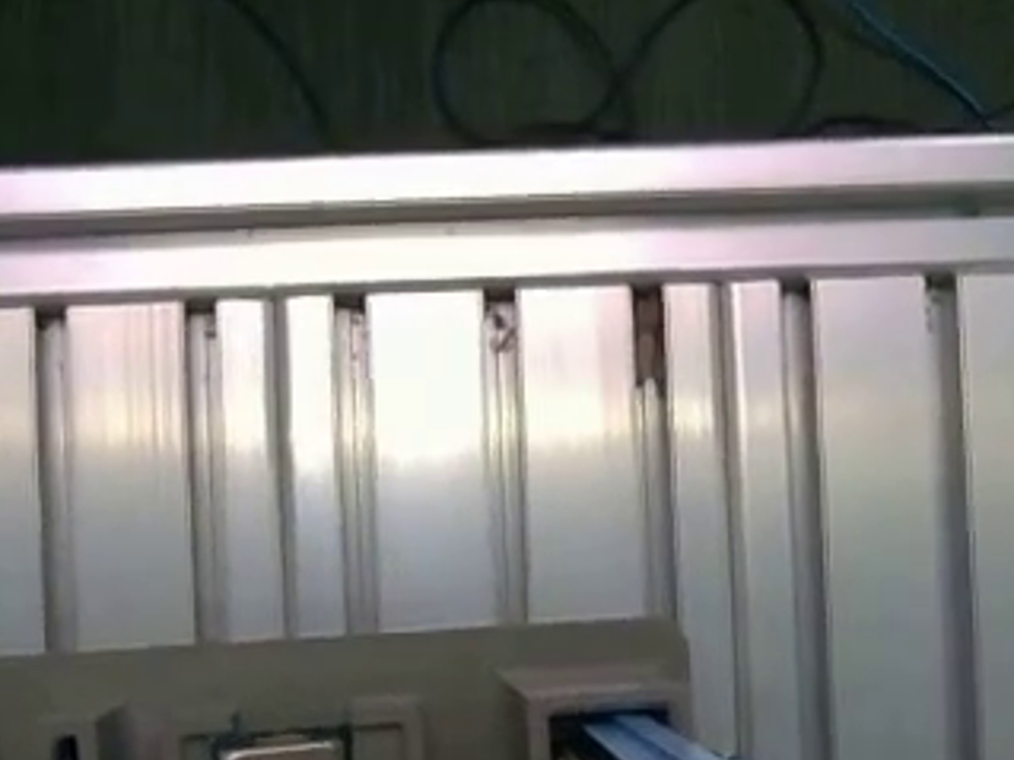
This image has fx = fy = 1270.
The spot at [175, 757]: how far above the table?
1.9 cm
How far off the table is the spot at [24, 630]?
0.0 cm
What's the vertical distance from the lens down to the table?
33.8 cm
